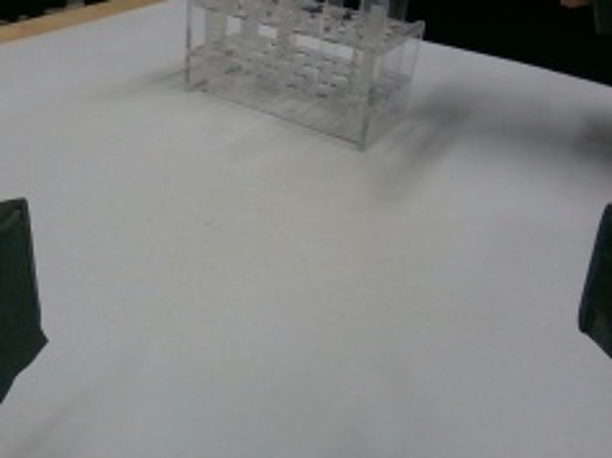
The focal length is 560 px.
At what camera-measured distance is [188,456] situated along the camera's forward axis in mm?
183

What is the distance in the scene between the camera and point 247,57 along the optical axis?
0.398 meters

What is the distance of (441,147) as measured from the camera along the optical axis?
0.402m

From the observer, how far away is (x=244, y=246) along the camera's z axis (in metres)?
0.278

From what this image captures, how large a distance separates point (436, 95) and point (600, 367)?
0.294 meters

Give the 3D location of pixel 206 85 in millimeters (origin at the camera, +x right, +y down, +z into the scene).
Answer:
(-78, -112, 425)

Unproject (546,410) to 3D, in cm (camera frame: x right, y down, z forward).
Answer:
(9.0, 6.9, 22.3)

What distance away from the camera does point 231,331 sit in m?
0.230

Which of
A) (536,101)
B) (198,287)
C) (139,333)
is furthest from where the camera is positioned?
(536,101)

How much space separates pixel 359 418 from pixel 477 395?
1.96 inches

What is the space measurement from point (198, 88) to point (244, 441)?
306mm

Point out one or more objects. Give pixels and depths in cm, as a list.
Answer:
- rack [303, 57]: 37.7 cm

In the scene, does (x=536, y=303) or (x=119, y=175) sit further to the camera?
(x=119, y=175)

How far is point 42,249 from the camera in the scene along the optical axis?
25.3cm

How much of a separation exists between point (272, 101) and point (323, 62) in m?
0.053

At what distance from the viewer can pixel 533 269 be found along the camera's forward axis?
0.296m

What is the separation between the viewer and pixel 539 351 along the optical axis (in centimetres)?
24.7

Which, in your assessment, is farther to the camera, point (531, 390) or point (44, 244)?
point (44, 244)
